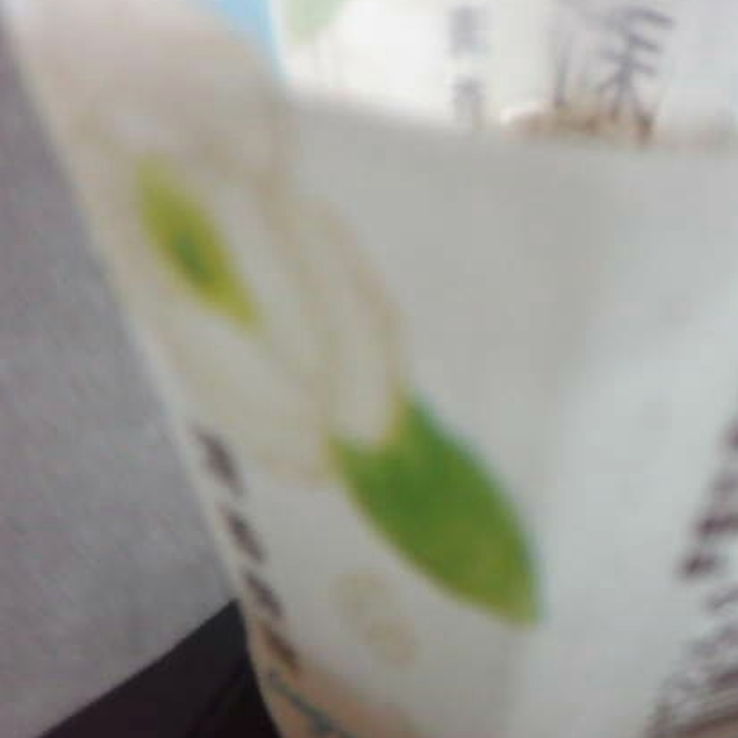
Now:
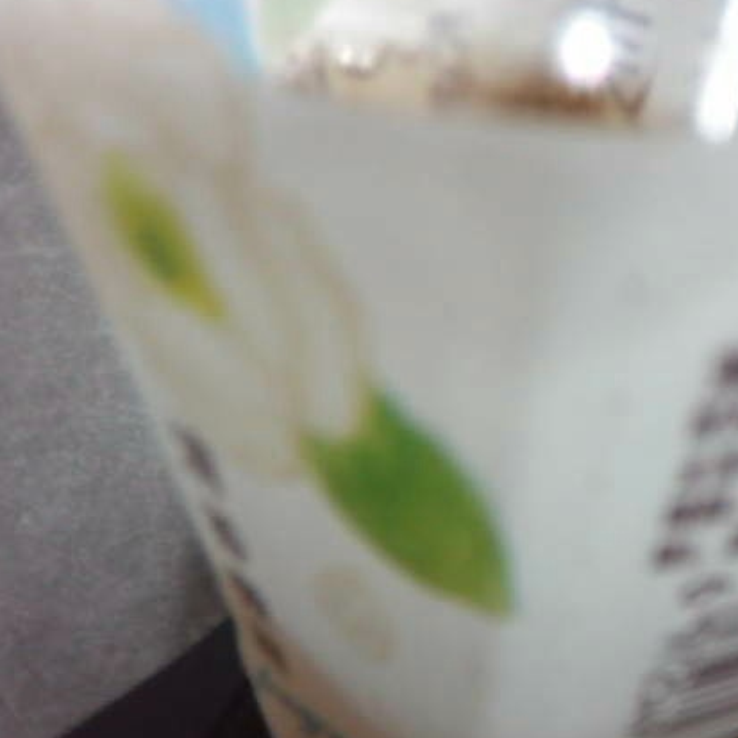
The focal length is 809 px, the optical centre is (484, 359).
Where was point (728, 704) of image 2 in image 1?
on the gripper
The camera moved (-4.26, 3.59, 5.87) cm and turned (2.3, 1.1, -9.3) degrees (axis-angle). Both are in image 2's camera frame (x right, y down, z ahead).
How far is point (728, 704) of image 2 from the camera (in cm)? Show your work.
Match in image 1: it moves with the camera, so can't triangulate
Depth by eye ≈ 7.6 cm
